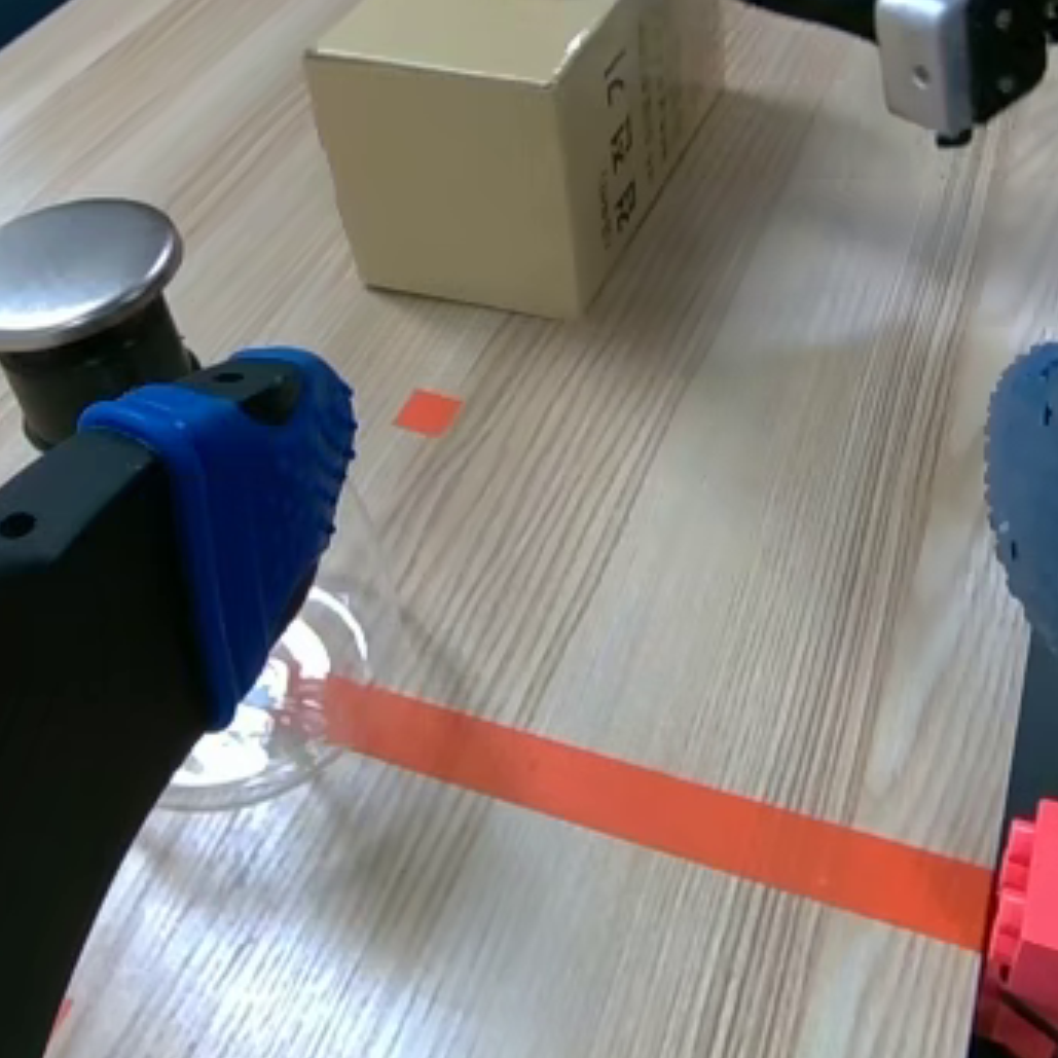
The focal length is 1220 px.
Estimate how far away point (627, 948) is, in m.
0.284
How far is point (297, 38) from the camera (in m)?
0.662
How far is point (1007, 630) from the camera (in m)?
0.335
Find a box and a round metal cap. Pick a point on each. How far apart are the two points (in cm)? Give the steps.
Box: at (507, 124), depth ≈ 40.9 cm
Round metal cap: at (53, 279), depth ≈ 24.7 cm
Offset across the image ≈ 10.4 cm
Depth offset = 40.9 - 24.7 = 16.2 cm
Total distance = √(offset across the image² + depth offset²) = √(10.4² + 16.2²) = 19.3 cm
